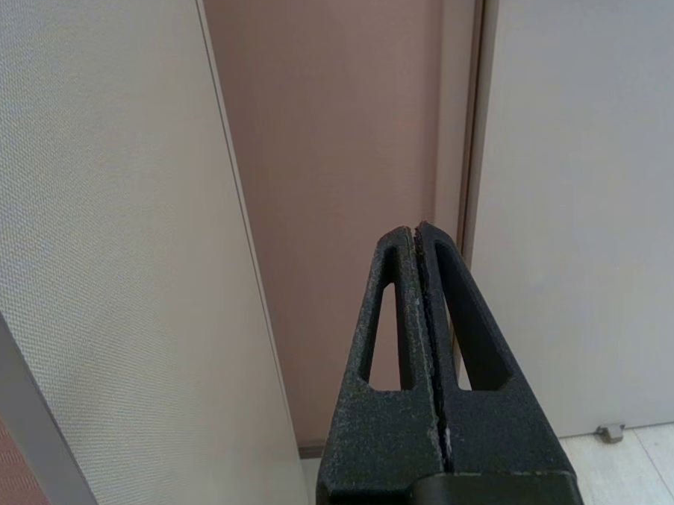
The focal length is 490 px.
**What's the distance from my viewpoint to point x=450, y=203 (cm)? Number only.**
62.3

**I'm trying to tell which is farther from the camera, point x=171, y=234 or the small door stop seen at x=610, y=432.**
small door stop seen at x=610, y=432

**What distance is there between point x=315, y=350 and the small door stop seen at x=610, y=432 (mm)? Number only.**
590

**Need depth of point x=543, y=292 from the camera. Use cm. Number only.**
69.4

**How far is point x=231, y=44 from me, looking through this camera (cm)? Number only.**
54.3

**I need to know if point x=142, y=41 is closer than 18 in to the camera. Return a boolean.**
True

